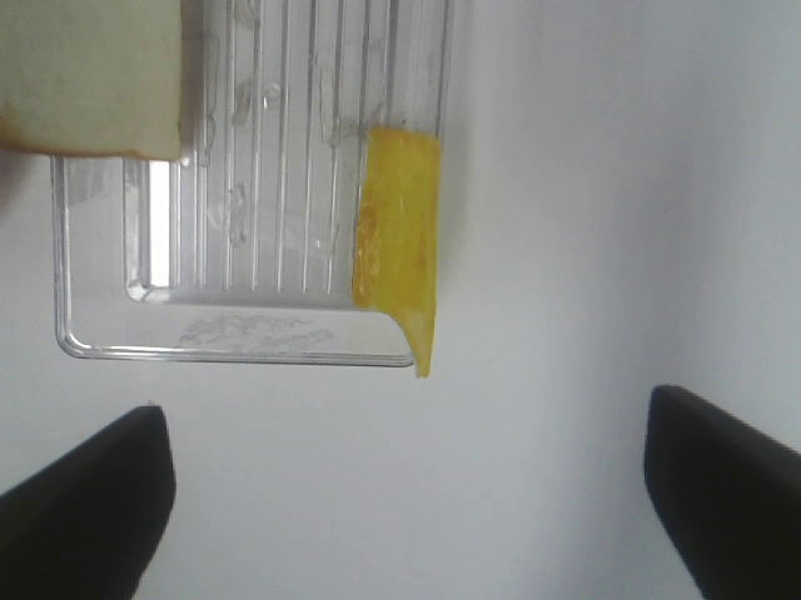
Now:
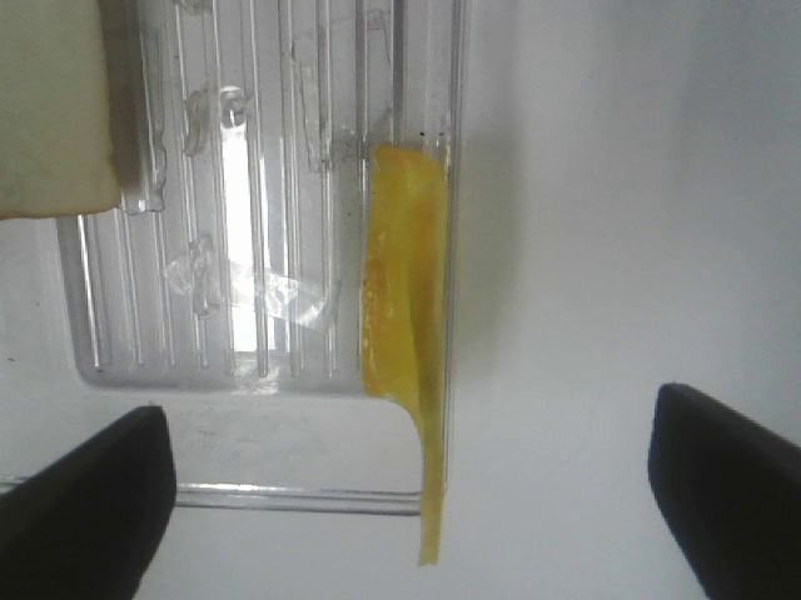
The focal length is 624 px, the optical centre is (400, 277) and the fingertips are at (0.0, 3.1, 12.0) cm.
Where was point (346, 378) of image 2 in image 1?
[338, 295]
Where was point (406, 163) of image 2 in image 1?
[399, 137]
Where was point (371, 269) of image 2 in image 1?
[364, 215]
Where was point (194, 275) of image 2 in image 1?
[230, 215]
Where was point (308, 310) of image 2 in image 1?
[314, 244]
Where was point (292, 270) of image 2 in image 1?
[304, 215]
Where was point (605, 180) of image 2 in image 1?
[533, 160]
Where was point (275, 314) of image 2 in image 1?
[289, 246]
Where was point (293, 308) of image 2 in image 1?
[303, 242]
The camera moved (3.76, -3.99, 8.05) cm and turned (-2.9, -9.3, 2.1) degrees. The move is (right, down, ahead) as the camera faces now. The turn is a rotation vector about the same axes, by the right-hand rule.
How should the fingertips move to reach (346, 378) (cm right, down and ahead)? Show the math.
Same point in image 1: (338, 295)
Lens distortion: small
Without the rotation = (338, 295) rotated by (2.9, 9.3, -2.1) degrees = (440, 264)
Shift in y = 264 − 378 = -114 px
Pixels from centre = 264 − 277 = -13 px
Depth = (focal length × move down − pixels from centre × move ahead) / shift = (624 × (-3.99) − (-13) × 8.05) / (-114) = (-2489.76 − (-104.65)) / (-114) = -2385.11 / (-114) = 20.9 cm
Right of the camera = (x − centre x) × depth / focal length = (346 − 400) × 20.9 / 624 = -1.8 cm
Down from the camera = (y − centre y) × depth / focal length = (378 − 277) × 20.9 / 624 = 3.4 cm
Offset = (right, down, depth) − fingertips = (-1.8, 3.4, 20.9) − (0.0, 3.1, 12.0) = (-1.8, 0.3, 8.9) cm
Between the fingers? no
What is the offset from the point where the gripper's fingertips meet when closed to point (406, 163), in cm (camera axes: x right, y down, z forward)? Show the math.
Same point in image 1: (399, 137)
Lens distortion: small
Without the rotation = (399, 137) rotated by (2.9, 9.3, -2.1) degrees = (496, 100)
Shift in x = 496 − 406 = 90 px
Pixels from centre = 496 − 400 = 96 px
Depth = (focal length × move right − pixels from centre × move ahead) / shift = (624 × 3.76 − 96 × 8.05) / 90 = (2346.24 − 772.8) / 90 = 1573.44 / 90 = 17.5 cm
Right of the camera = (x − centre x) × depth / focal length = (406 − 400) × 17.5 / 624 = 0.2 cm
Down from the camera = (y − centre y) × depth / focal length = (163 − 277) × 17.5 / 624 = -3.2 cm
Offset = (right, down, depth) − fingertips = (0.2, -3.2, 17.5) − (0.0, 3.1, 12.0) = (0.2, -6.3, 5.5) cm
Between the fingers? no
